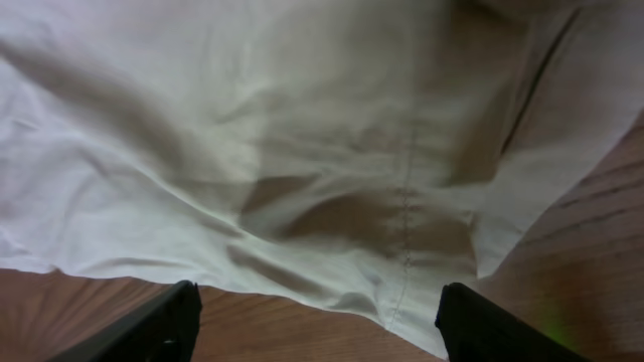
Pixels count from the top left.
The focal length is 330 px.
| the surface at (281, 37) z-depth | 10.0 centimetres |
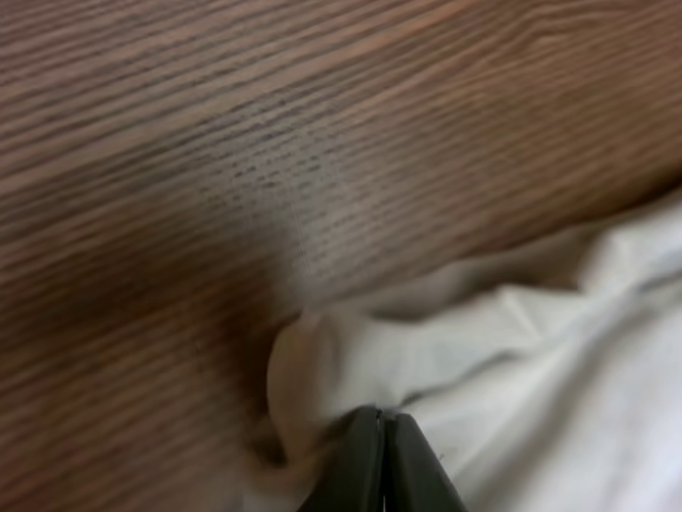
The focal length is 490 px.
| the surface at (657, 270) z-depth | 16.1 centimetres |
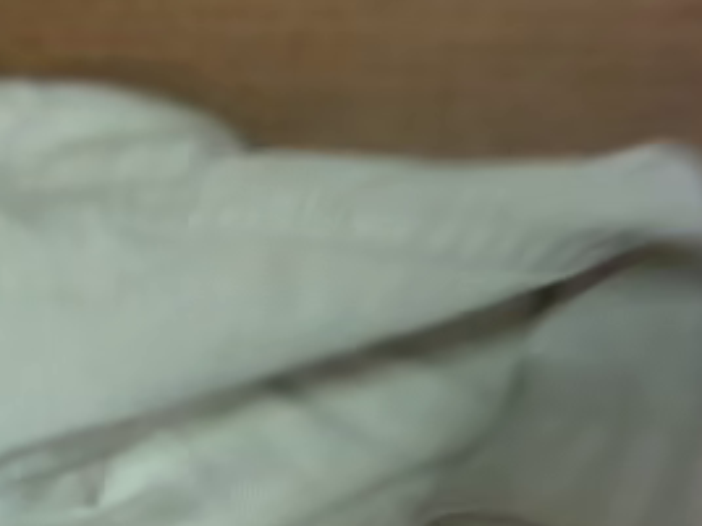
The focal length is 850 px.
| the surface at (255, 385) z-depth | 21.4 centimetres |
